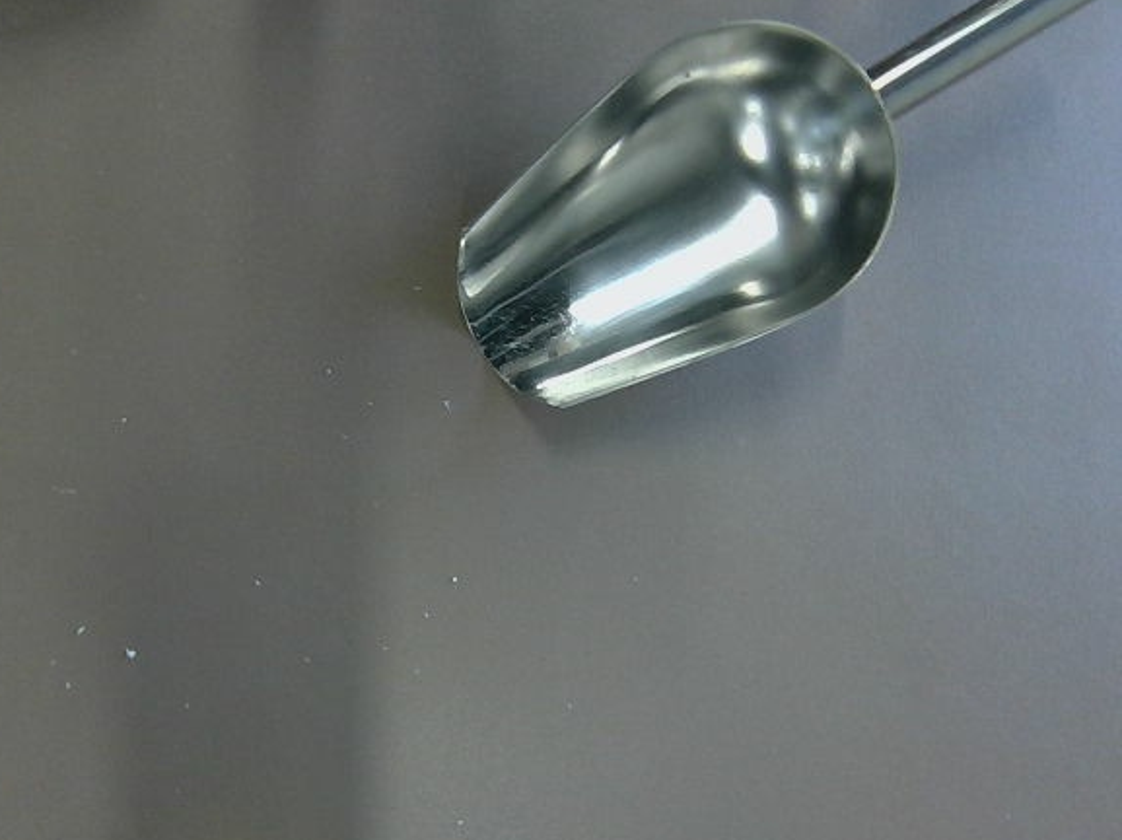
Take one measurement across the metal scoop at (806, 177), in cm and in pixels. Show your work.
Real size ≈ 9.0 cm
Edges: (690, 40), (872, 255)
Size in the image = √((872 - 690)² + (255 - 40)²) = 282 px
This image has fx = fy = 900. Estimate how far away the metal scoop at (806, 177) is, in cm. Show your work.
Depth = focal length × real size / size in the image = 900 × 9.0 / 282 = 28.7 cm
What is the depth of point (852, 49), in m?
0.328
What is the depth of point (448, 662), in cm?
32.2
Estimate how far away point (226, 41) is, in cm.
32.4
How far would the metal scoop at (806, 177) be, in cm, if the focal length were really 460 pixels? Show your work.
Depth = focal length × real size / size in the image = 460 × 9.0 / 282 = 14.7 cm
